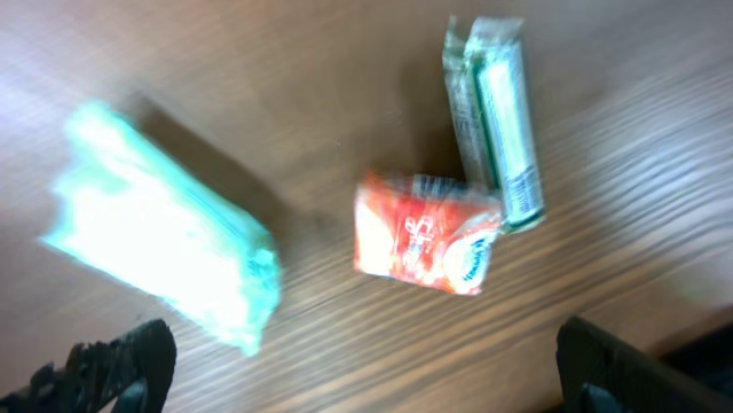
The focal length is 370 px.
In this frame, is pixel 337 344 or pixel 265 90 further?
pixel 337 344

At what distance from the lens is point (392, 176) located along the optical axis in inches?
8.25

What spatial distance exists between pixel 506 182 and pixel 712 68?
0.147 m

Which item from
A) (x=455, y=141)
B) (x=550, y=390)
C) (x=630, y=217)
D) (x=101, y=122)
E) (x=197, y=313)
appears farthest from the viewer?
(x=550, y=390)

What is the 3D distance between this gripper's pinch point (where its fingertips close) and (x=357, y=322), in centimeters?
15.8

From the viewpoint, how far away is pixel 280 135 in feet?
0.643

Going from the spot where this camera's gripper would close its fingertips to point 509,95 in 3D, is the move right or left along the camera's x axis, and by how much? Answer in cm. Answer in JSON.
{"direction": "right", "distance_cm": 6.5}

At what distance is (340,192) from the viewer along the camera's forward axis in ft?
0.695

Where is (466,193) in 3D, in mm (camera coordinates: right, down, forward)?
(50, -7, 189)

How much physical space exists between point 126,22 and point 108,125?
5.0 centimetres

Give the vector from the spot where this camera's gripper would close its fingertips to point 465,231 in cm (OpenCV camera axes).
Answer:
(4.8, -2.2, 8.6)

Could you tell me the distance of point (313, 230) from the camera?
0.218m

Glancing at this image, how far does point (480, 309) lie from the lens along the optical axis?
257 millimetres

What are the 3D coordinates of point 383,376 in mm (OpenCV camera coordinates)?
(11, 123, 269)

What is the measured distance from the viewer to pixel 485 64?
0.535 feet

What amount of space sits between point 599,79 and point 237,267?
21.9 cm

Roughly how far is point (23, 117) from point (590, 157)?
305mm

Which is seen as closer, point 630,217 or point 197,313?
point 197,313

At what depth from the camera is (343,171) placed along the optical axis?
0.681 ft

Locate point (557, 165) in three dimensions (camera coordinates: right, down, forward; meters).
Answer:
(0.114, -0.025, 0.223)

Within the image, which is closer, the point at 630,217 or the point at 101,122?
the point at 101,122

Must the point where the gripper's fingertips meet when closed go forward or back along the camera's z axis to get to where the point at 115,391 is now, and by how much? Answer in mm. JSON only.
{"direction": "back", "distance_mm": 22}

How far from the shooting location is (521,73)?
19.9 centimetres

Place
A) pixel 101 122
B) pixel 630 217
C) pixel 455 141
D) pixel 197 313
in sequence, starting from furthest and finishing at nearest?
pixel 630 217
pixel 455 141
pixel 197 313
pixel 101 122

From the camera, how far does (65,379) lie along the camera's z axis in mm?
65

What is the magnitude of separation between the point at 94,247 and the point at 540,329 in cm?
28.0

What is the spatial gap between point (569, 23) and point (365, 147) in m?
0.125
